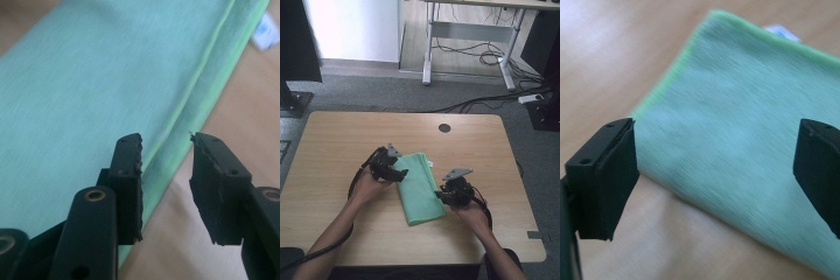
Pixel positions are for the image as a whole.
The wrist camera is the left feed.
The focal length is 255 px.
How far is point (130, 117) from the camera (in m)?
0.152
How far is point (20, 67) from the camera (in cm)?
16.7
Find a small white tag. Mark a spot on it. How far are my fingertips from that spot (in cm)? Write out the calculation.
Where the fingertips would meet: pixel (165, 154), depth ≈ 11.2 cm
Small white tag: pixel (267, 32), depth ≈ 18.2 cm
Forward = object depth − fingertip depth = 18.2 − 11.2 = 7.0 cm
Right of the fingertips ≈ 8.0 cm
Down from the fingertips ≈ -8.4 cm
Total distance = √(forward² + right² + down²) = √(7.0² + 8.0² + (-8.4)²) = 13.5 cm
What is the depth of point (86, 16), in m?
0.183
